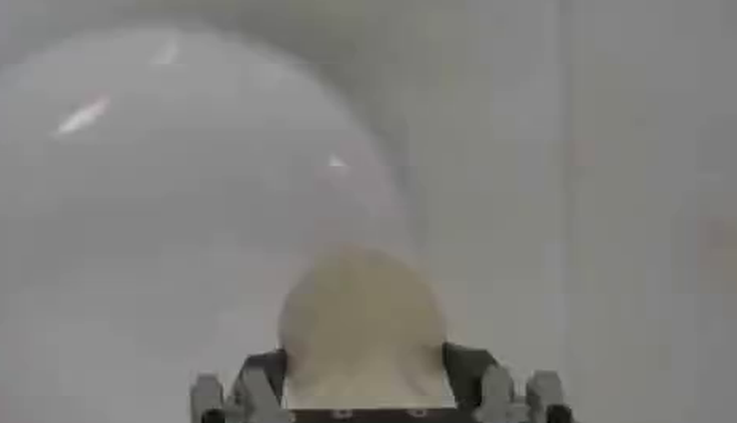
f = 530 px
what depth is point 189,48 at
341 mm.

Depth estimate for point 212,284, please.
349 mm.

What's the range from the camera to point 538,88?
441 mm.

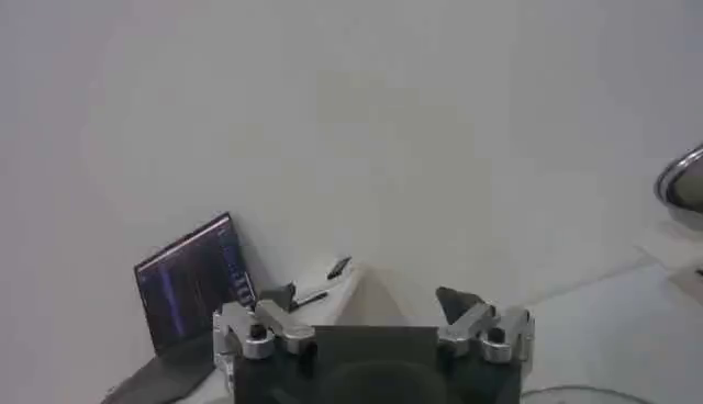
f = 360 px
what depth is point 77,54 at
877 mm.

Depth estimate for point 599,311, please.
600 mm.

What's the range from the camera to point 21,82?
945 mm.

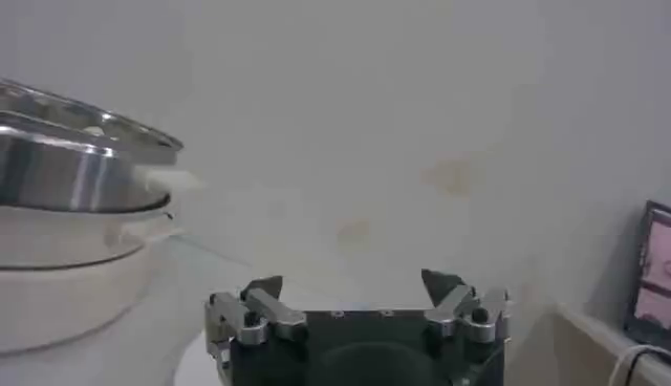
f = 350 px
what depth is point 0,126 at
265 mm.

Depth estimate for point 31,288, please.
312 mm.

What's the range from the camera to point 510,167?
655 mm.

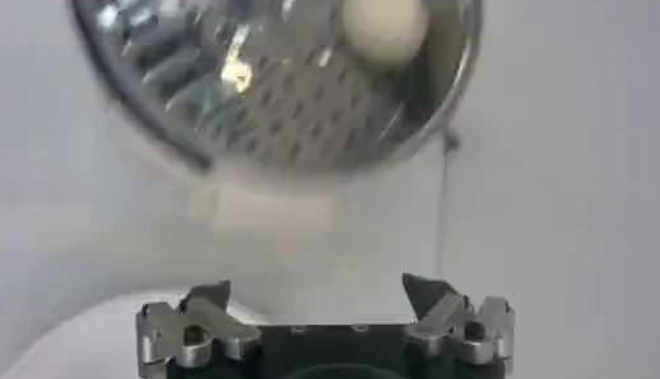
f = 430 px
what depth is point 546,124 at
587 mm.

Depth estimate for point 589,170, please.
605 mm.

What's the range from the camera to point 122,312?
380 mm.

